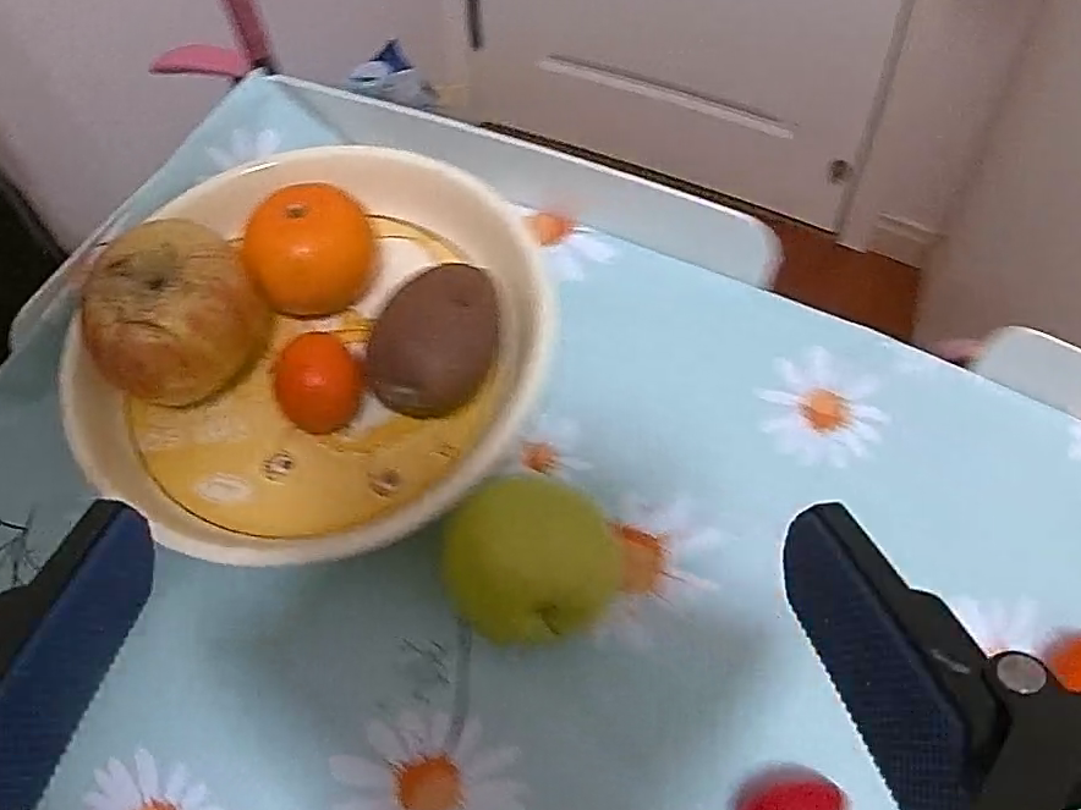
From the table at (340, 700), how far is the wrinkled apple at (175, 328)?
5.5 inches
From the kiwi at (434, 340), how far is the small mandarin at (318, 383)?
1.7 inches
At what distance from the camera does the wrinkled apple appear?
9.9 inches
